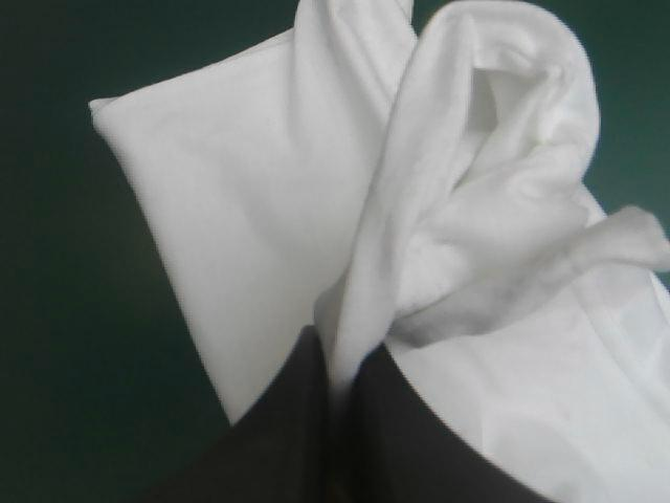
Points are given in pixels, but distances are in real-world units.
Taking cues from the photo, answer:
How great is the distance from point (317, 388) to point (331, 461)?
23 millimetres

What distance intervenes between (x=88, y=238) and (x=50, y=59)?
111 mm

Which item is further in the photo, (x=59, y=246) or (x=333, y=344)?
(x=59, y=246)

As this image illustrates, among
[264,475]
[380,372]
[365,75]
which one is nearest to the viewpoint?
[264,475]

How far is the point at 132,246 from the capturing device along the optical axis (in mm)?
254

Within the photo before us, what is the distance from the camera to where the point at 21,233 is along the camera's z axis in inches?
10.50

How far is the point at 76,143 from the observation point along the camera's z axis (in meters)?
0.275

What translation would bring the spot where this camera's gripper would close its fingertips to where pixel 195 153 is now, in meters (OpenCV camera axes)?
(-0.067, -0.067, 0.122)

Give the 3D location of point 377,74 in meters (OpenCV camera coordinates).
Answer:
(0.020, -0.070, 0.237)

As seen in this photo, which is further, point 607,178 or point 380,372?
point 607,178

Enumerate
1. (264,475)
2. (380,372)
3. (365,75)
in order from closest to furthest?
(264,475) → (380,372) → (365,75)

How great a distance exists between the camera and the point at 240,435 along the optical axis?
0.075 meters

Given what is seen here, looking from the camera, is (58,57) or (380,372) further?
(58,57)

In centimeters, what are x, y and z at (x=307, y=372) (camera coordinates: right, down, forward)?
(-0.5, 2.6, 9.4)

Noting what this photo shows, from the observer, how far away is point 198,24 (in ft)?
0.937

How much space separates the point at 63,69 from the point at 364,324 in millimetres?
264

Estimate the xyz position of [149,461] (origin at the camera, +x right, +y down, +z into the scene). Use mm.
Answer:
(-80, 102, 226)

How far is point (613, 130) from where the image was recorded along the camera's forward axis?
0.243 m

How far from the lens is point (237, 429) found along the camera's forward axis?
7.7cm

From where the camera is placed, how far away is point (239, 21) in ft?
0.912

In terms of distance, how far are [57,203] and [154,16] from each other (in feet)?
0.382

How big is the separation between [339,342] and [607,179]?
187mm

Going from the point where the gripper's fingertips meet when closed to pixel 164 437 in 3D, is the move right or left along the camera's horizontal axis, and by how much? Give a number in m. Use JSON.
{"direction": "left", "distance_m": 0.075}

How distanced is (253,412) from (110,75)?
10.02 inches

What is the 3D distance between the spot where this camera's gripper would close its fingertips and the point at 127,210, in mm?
177

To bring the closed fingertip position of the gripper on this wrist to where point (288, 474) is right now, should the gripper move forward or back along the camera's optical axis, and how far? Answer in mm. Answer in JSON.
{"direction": "back", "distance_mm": 58}

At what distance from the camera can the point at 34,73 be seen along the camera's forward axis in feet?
0.957
